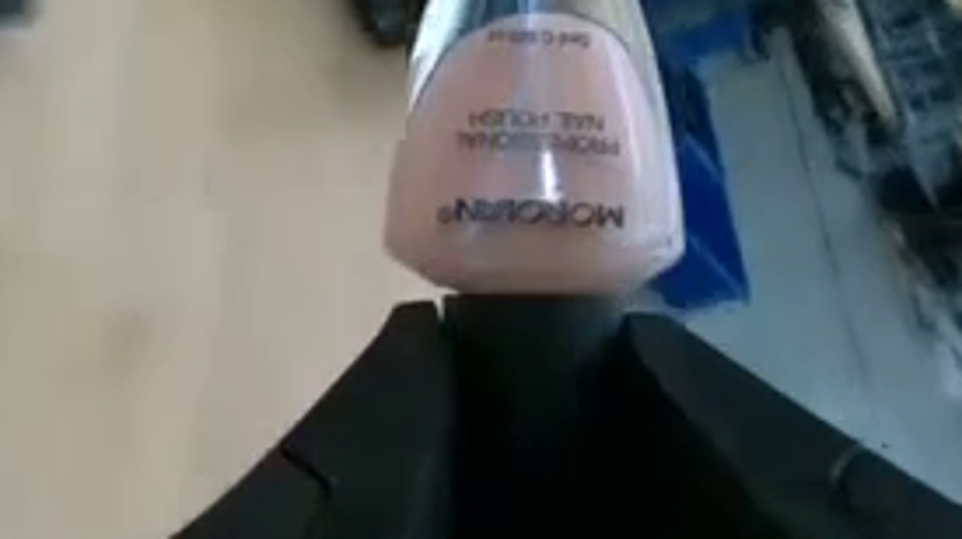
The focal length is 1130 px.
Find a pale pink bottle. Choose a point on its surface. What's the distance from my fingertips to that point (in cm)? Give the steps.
Where the fingertips would meet: pixel (519, 356), depth ≈ 10.9 cm
Pale pink bottle: pixel (536, 155), depth ≈ 9.5 cm
Forward = object depth − fingertip depth = 9.5 − 10.9 = -1.4 cm
Right of the fingertips ≈ 0.0 cm
Down from the fingertips ≈ -1.9 cm
Distance = √(forward² + right² + down²) = √((-1.4)² + 0.0² + (-1.9)²) = 2.4 cm
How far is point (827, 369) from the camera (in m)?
4.191
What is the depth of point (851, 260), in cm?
470.5
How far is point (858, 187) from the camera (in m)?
5.149
